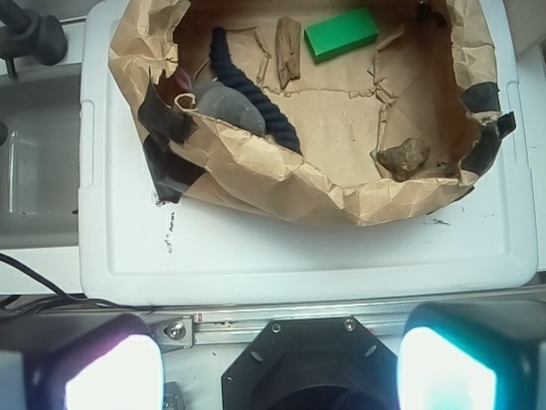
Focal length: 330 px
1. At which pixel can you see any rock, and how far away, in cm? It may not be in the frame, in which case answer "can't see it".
(x=406, y=157), 27 cm
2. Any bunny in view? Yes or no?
no
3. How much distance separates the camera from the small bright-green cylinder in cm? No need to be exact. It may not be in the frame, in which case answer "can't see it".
can't see it
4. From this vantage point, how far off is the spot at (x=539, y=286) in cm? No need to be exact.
approx. 29 cm
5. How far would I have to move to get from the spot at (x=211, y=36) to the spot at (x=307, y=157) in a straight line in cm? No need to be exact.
approx. 15 cm
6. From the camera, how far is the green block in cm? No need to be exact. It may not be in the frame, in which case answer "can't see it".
approx. 30 cm
